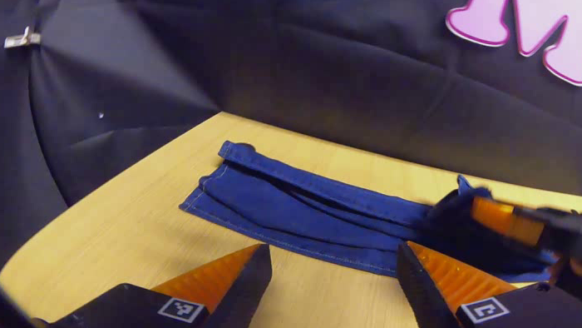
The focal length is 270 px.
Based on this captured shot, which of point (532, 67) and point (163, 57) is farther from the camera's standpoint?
point (163, 57)

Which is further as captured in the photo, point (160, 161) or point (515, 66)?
point (160, 161)

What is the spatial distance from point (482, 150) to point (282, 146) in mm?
434

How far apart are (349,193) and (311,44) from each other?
29.6 cm

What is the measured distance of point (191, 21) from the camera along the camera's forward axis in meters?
0.43

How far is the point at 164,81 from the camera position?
0.55 meters

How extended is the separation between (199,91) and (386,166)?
1.525 ft

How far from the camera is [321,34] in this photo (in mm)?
383

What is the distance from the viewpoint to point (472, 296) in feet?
0.26

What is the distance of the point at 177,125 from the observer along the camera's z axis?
2.076 feet

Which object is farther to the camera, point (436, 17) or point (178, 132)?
point (178, 132)

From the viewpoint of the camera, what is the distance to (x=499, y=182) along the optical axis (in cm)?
50.7

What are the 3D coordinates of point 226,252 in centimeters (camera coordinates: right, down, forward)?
(-8.8, 13.4, 33.2)

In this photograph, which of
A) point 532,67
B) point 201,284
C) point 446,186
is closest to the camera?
point 201,284

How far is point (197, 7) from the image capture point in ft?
1.32

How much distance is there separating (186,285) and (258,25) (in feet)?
1.46

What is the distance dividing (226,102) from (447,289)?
1.929 feet

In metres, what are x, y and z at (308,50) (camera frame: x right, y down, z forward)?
(0.026, -0.219, 0.415)

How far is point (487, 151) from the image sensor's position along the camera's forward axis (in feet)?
1.49

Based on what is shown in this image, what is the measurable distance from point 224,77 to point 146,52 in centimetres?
20.9

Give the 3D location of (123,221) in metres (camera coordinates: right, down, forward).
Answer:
(-0.253, 0.106, 0.335)

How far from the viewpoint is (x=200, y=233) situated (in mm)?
350

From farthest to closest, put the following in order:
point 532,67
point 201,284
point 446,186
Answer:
point 446,186 → point 532,67 → point 201,284
